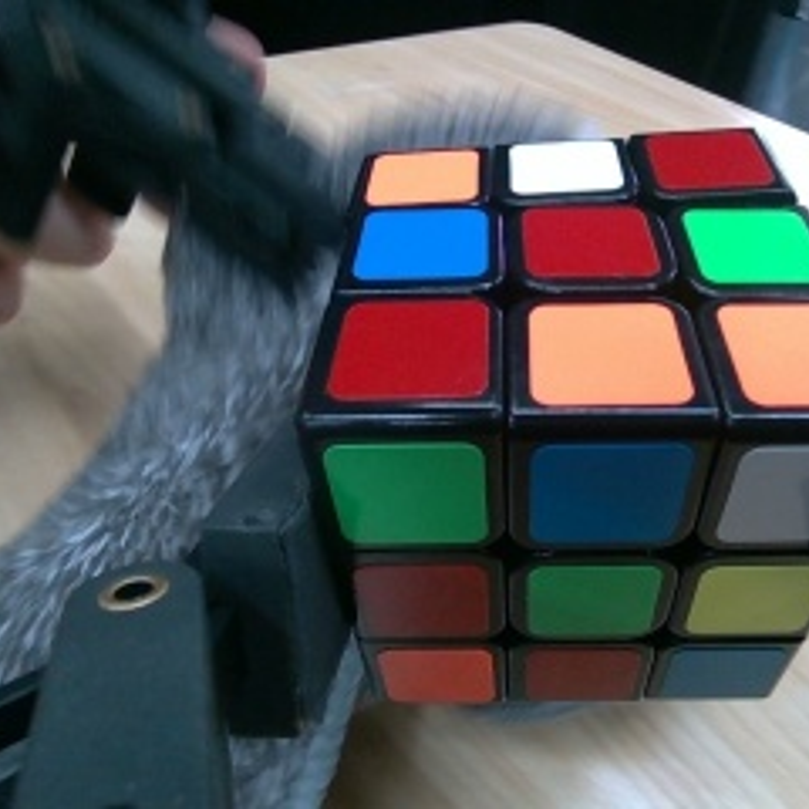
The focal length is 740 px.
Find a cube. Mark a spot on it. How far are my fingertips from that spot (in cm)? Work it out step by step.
Where the fingertips would meet: pixel (571, 447), depth ≈ 11.2 cm
Cube: pixel (594, 355), depth ≈ 6.9 cm
Forward = object depth - fingertip depth = 6.9 - 11.2 = -4.3 cm
Right of the fingertips ≈ -0.1 cm
Down from the fingertips ≈ -1.1 cm
Distance = sqrt(forward^2 + right^2 + down^2) = sqrt((-4.3)^2 + (-0.1)^2 + (-1.1)^2) = 4.4 cm
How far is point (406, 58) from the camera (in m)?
0.526
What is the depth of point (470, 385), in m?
0.066
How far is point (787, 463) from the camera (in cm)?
6.8
